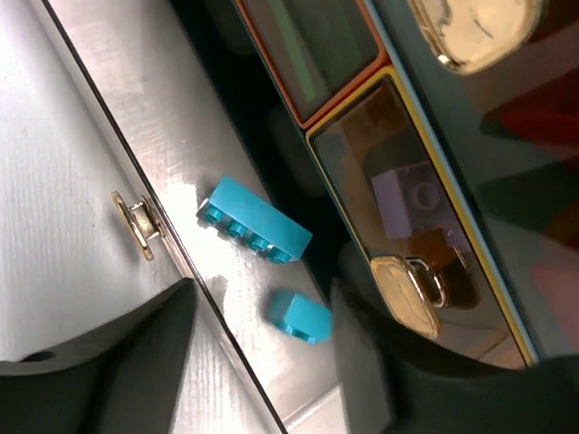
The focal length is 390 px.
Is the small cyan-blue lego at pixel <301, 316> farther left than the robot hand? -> No.
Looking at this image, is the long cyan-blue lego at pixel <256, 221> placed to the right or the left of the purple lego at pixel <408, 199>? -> left
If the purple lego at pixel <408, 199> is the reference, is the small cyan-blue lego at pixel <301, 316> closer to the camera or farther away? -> farther
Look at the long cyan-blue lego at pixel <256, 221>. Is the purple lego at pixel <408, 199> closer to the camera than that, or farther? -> closer
